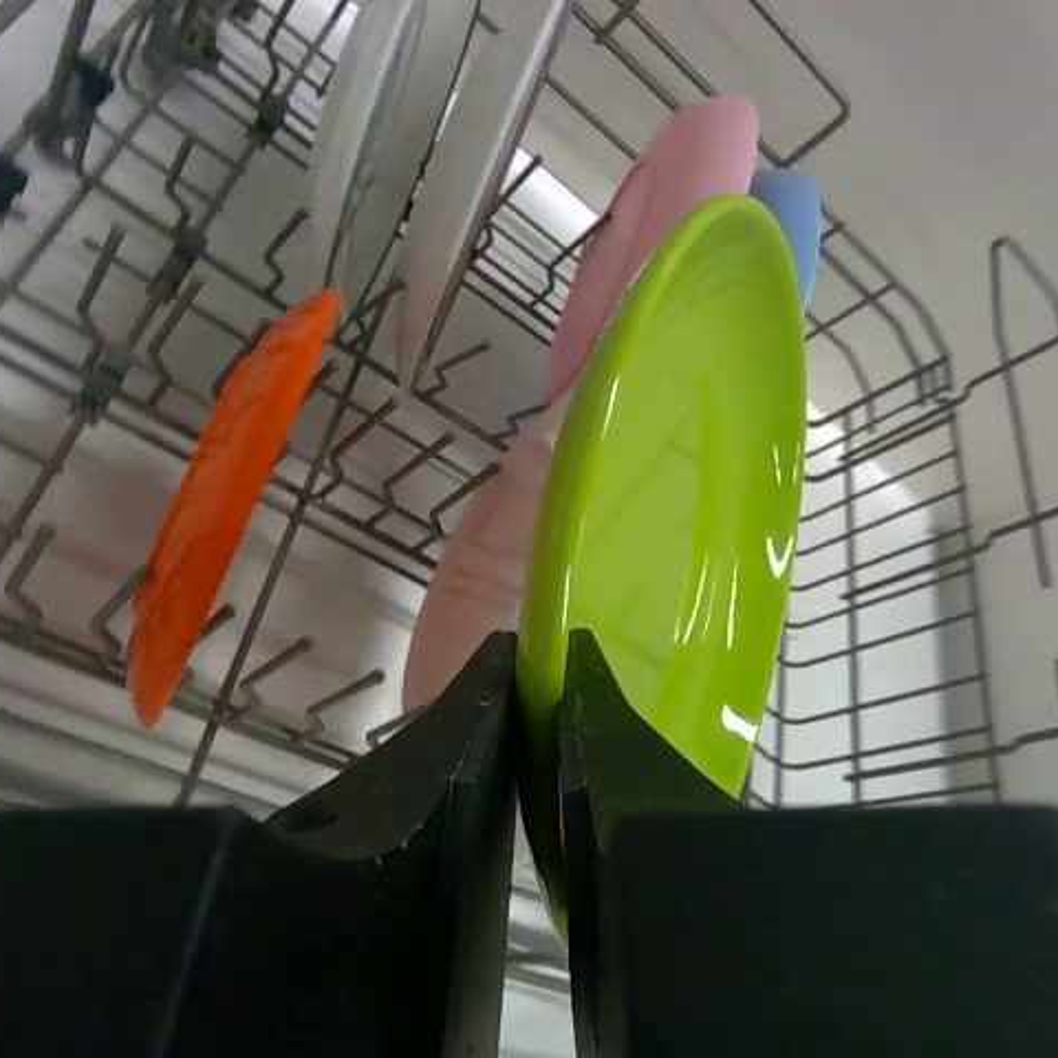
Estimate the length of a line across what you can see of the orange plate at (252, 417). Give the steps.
Physical size ≈ 12.5 cm
Opposite edges: (130, 694), (302, 305)
Apparent size = √((302 - 130)² + (694 - 305)²) = 425 px
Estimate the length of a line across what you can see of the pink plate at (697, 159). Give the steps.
Physical size ≈ 13.0 cm
Opposite edges: (560, 321), (753, 103)
Apparent size = √((753 - 560)² + (321 - 103)²) = 291 px
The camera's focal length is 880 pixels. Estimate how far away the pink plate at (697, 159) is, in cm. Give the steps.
Distance from the camera = focal length × physical size / apparent size = 880 × 13.0 / 291 = 39.3 cm
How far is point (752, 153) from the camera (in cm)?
34.3
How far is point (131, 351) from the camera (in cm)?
37.0
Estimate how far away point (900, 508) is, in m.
0.828
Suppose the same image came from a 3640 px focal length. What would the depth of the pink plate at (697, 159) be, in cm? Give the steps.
Distance from the camera = focal length × physical size / apparent size = 3640 × 13.0 / 291 = 162.6 cm
